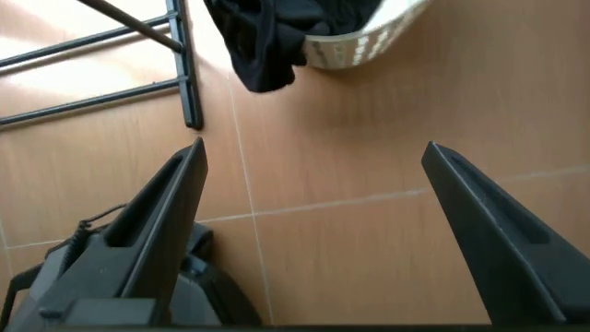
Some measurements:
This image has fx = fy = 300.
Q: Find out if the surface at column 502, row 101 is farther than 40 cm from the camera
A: yep
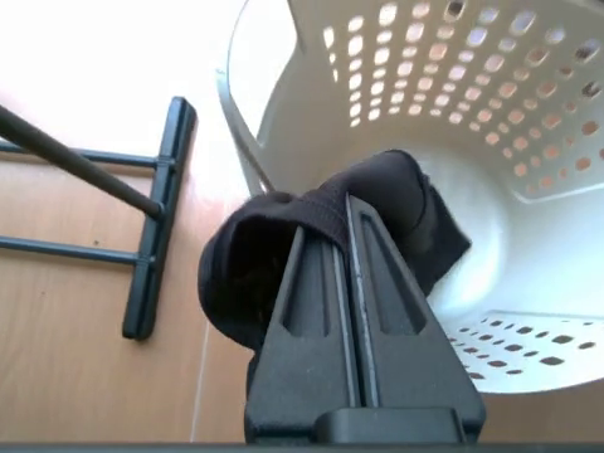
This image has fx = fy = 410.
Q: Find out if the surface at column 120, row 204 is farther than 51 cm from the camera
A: yep
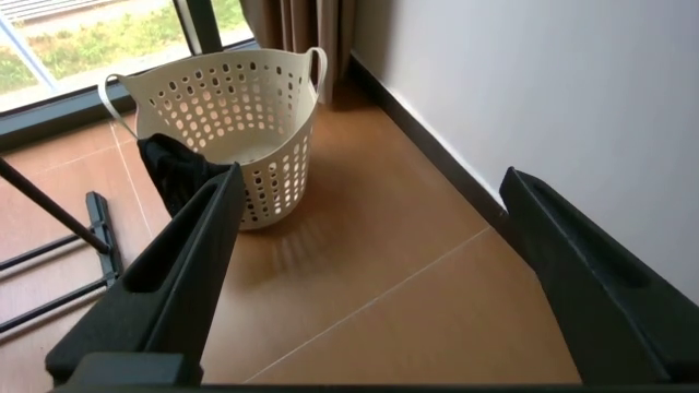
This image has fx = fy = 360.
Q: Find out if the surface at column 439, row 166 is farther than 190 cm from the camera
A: nope
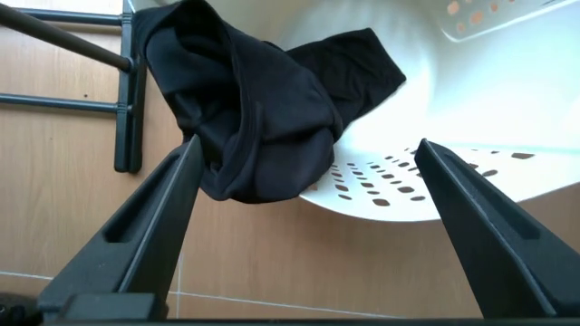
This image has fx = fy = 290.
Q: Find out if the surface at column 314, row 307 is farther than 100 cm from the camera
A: nope
